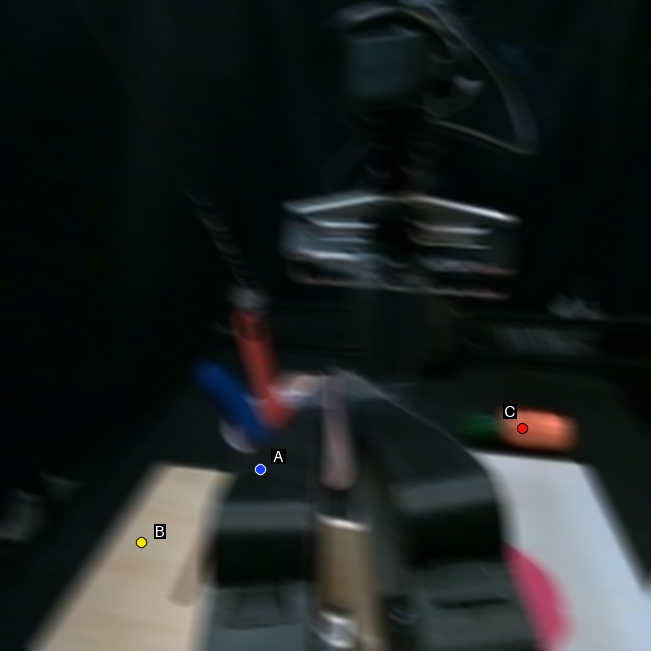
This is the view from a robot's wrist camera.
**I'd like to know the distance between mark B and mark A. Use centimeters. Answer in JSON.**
{"value_cm": 26.3}

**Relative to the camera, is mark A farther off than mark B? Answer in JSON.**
{"value": false}

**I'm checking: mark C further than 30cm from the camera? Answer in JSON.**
{"value": true}

